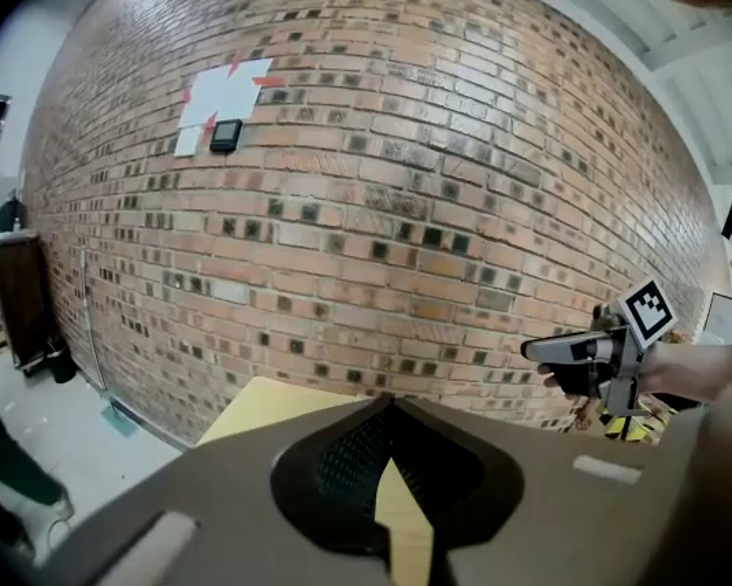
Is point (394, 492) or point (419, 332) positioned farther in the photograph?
point (419, 332)

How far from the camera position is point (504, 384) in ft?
1.842

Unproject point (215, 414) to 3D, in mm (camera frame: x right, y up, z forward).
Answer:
(-610, -471, 658)

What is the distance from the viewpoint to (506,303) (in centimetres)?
50.1

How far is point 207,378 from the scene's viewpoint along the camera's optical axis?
61.9cm

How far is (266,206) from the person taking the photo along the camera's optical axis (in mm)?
481

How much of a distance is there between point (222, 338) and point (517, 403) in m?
1.036

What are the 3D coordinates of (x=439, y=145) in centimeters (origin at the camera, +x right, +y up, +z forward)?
(17.2, 36.2, 42.4)

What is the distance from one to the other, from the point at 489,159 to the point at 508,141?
8.9 centimetres

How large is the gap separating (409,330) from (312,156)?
50.4 centimetres

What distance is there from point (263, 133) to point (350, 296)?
0.487 m

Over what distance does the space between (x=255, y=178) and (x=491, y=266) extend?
653 millimetres

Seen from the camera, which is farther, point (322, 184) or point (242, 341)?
point (242, 341)

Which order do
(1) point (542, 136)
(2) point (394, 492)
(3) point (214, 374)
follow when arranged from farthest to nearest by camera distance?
1. (3) point (214, 374)
2. (1) point (542, 136)
3. (2) point (394, 492)

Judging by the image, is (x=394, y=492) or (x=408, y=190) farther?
(x=408, y=190)

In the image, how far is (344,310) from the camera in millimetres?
531

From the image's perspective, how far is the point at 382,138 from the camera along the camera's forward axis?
43.0 cm

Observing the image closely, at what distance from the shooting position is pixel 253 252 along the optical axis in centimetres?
51.0

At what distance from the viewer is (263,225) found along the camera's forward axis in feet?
1.614

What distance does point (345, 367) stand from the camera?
22.47 inches

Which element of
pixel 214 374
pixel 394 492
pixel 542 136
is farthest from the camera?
pixel 214 374

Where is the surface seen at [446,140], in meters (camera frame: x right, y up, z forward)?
(0.189, 0.379, 0.419)

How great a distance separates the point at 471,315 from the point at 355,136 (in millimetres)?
548
